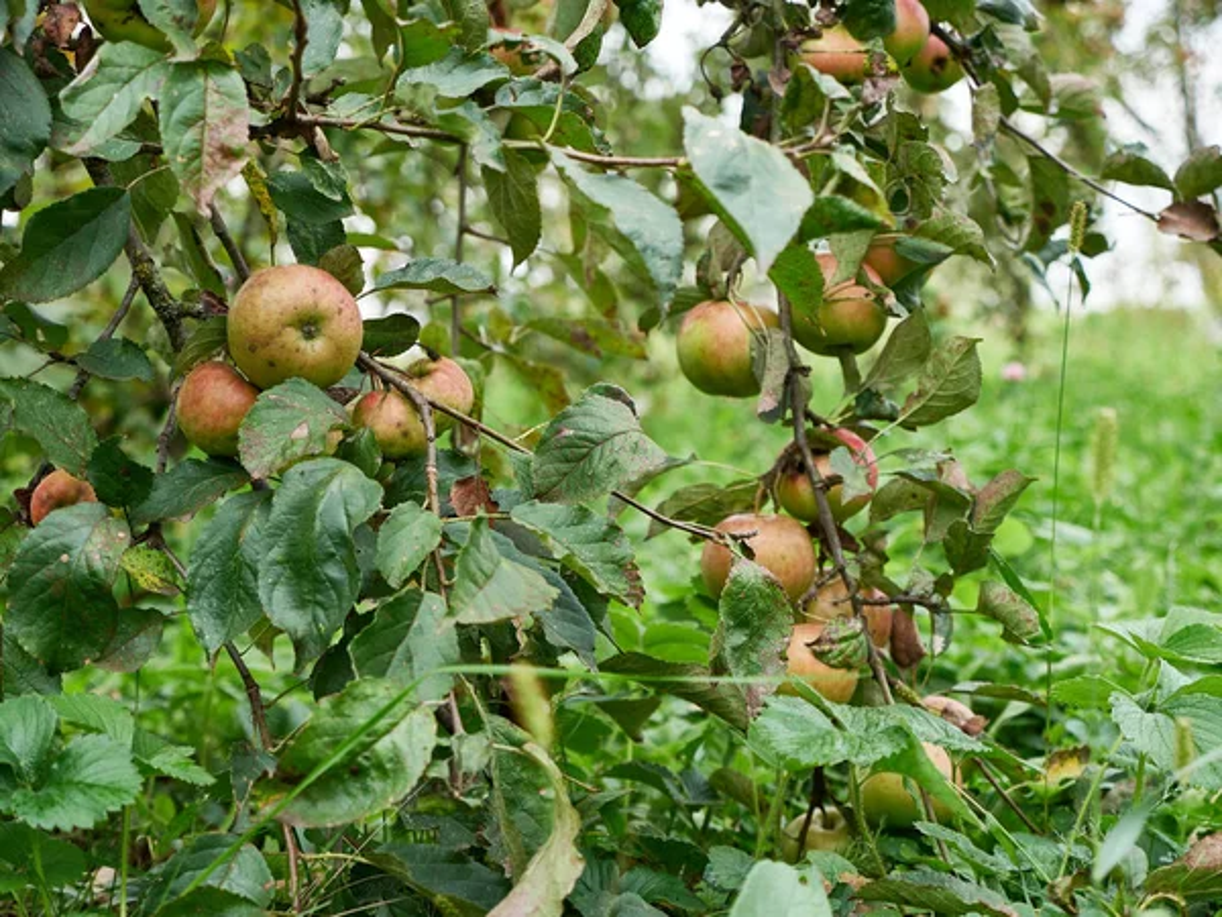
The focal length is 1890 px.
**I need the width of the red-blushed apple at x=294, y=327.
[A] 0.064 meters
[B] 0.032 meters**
[A]

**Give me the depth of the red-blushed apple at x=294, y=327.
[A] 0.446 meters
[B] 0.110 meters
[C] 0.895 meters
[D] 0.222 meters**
[C]

